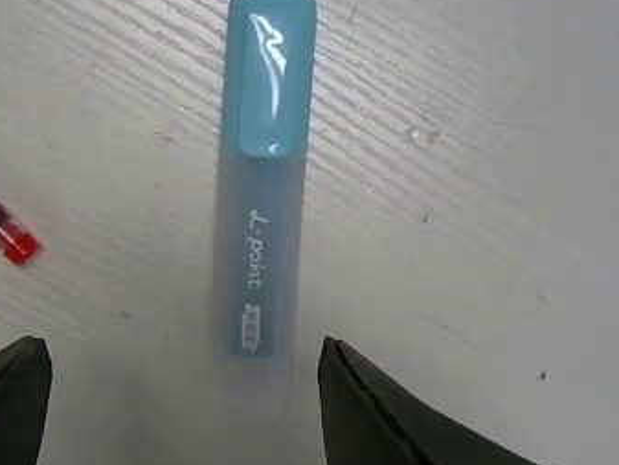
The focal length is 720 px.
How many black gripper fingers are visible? Two
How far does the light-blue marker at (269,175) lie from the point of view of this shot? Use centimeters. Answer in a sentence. The range from the camera to the light-blue marker at (269,175) is 19 cm.
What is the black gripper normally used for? It is used for grasping and holding objects.
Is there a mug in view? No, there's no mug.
